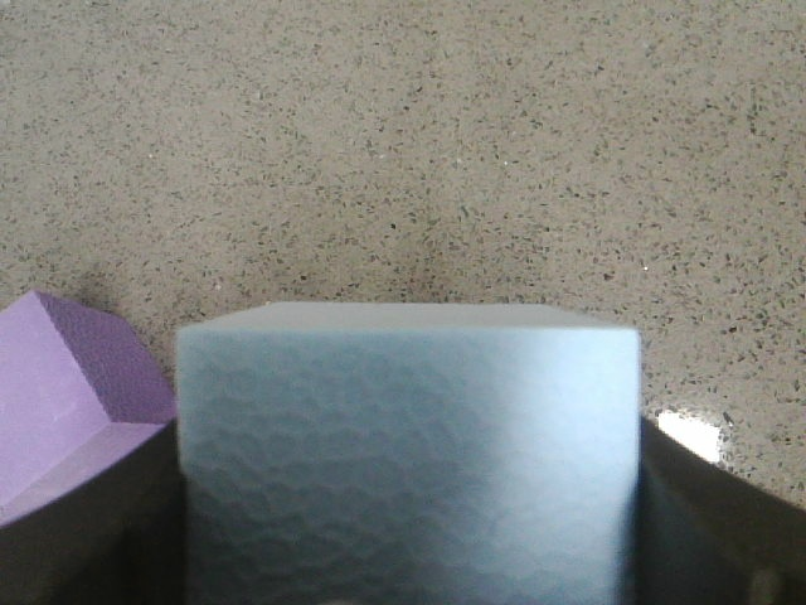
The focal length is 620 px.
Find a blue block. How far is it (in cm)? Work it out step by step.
Pixel: (382, 454)
Endpoints: (180, 453), (637, 453)
Size in pixels = 637 − 180 = 457 px
Actual size ≈ 6.0 cm
Depth = focal length × actual size ÷ size in pixels = 620 × 6.0 ÷ 457 = 8.1 cm
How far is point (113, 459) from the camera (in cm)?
23.2
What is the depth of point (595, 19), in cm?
29.0
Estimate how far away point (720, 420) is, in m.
0.236
